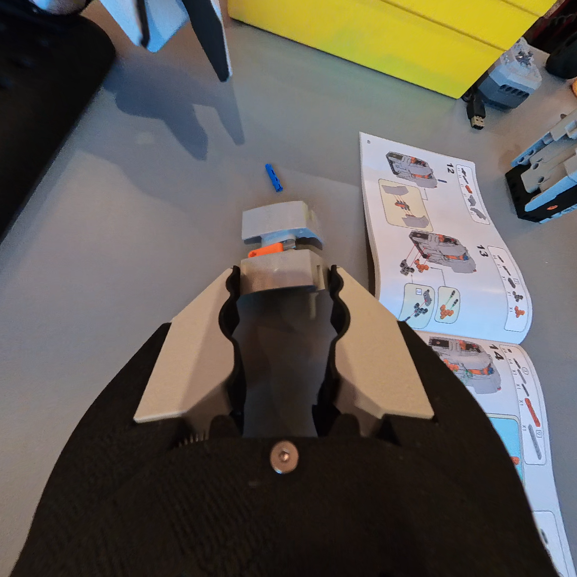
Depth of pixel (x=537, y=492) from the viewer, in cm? 14.9 cm.
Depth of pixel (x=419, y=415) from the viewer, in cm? 6.2 cm.
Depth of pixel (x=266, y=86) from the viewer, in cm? 21.9 cm.
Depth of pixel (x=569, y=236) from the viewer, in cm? 24.6 cm.
